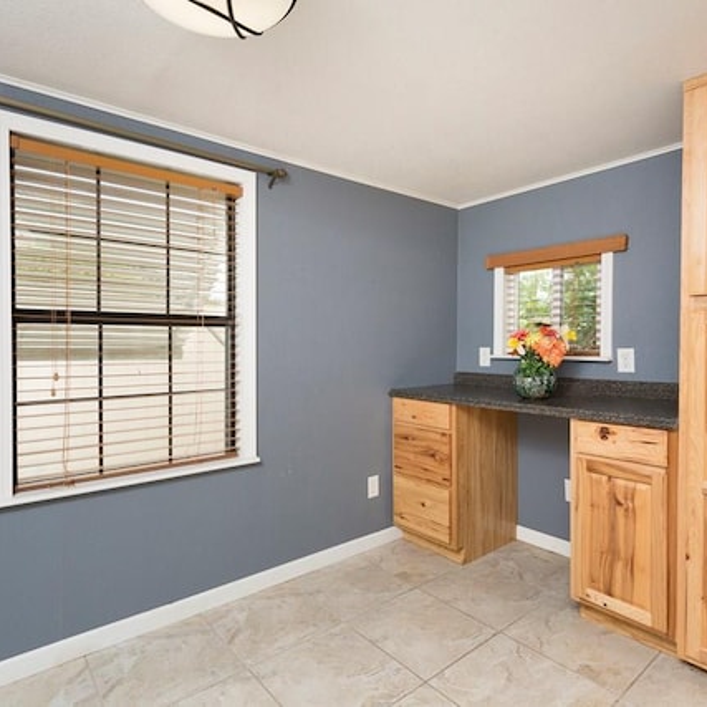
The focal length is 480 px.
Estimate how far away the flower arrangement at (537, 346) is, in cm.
249.0
